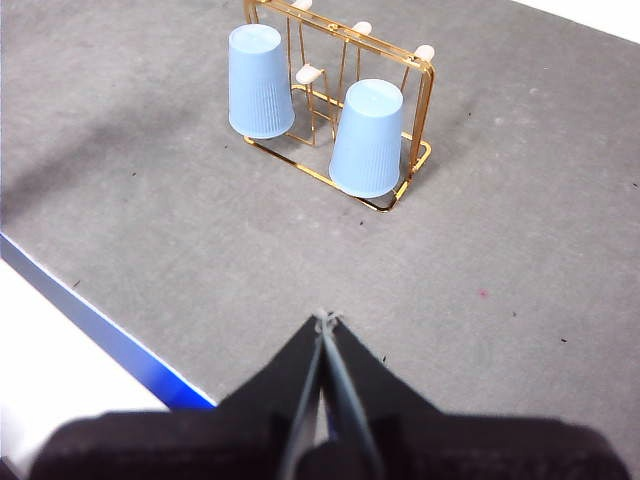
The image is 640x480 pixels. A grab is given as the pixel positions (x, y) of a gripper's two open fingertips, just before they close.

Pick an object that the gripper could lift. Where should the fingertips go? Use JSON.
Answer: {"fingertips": [[220, 75], [297, 64]]}

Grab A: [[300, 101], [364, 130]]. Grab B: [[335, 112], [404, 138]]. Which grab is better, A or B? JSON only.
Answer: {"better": "B", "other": "finger_hits_object"}

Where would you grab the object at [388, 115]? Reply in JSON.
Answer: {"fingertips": [[329, 124], [411, 131]]}

